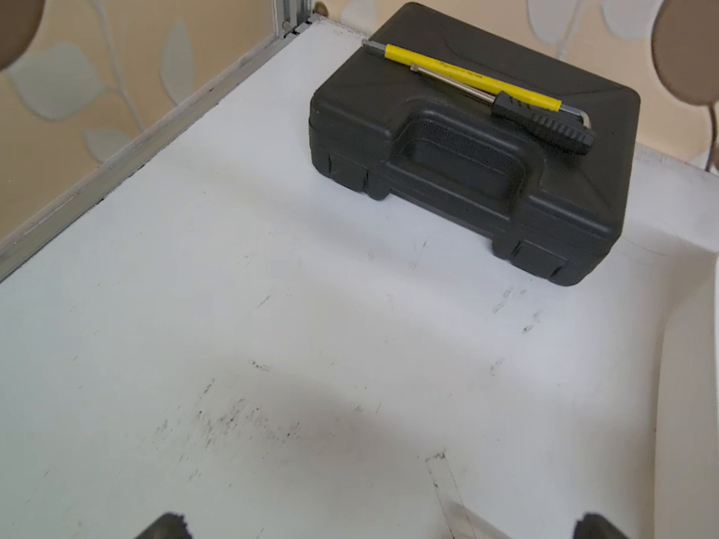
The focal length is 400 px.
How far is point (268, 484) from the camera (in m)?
0.210
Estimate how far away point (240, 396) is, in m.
0.232
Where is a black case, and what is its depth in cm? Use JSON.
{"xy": [402, 135], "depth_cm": 28.4}
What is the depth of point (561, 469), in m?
0.235
